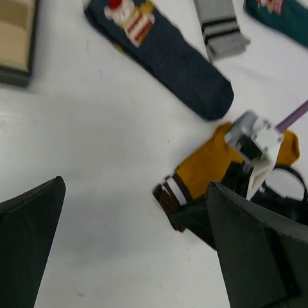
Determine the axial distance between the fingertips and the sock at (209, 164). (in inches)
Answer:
6.1
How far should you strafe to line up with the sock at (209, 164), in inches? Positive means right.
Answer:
+4.1
